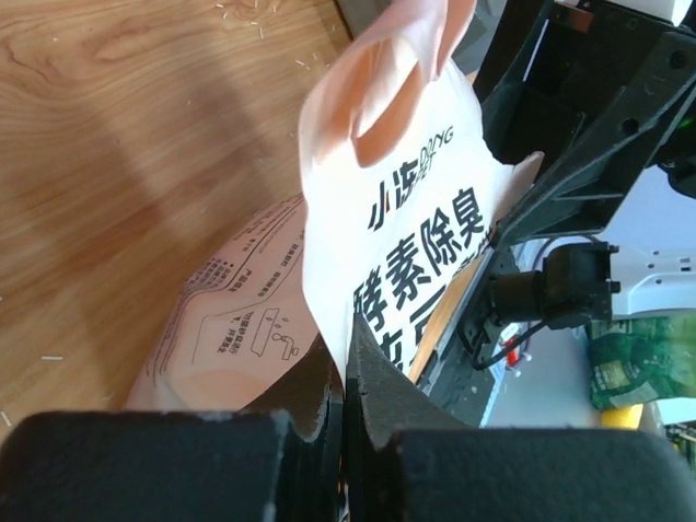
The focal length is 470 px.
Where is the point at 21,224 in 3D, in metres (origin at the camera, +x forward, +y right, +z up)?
(0.231, -0.161, 0.018)

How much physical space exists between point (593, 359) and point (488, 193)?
793 mm

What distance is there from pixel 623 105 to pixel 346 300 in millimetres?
179

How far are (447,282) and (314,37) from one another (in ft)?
1.055

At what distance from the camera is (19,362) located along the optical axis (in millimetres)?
221

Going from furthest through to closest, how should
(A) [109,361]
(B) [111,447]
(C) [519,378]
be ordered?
(C) [519,378]
(A) [109,361]
(B) [111,447]

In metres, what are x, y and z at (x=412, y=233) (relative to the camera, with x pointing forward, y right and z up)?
(0.172, 0.023, 0.010)

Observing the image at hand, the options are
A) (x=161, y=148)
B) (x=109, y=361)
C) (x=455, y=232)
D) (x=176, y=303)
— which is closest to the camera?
(x=455, y=232)

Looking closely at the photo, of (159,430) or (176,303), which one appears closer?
(159,430)

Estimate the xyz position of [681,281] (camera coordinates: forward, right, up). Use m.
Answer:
(0.464, 0.330, -0.021)

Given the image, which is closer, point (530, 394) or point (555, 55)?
point (555, 55)

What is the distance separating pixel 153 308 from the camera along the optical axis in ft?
0.905

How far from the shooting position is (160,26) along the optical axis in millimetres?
308

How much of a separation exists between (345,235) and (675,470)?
0.095 m

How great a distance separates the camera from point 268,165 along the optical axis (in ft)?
1.188

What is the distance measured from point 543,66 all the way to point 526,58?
0.014 meters

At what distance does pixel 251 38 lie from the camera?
1.209 feet

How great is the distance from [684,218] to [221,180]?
74.4 cm

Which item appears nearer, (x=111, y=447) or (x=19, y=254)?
(x=111, y=447)

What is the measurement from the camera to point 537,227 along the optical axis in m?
0.244

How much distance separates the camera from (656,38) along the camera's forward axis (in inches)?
8.63

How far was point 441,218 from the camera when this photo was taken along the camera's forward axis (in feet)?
0.618

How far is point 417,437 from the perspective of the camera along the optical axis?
3.4 centimetres
